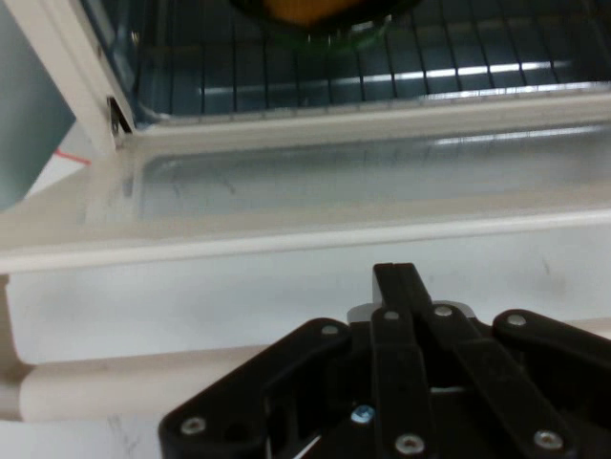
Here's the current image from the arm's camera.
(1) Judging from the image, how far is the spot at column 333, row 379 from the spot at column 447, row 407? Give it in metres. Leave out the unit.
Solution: 0.031
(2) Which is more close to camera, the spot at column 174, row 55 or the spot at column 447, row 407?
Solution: spot at column 447, row 407
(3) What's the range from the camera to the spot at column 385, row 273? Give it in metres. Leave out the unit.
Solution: 0.180
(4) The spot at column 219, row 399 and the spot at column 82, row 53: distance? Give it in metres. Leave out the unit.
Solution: 0.287
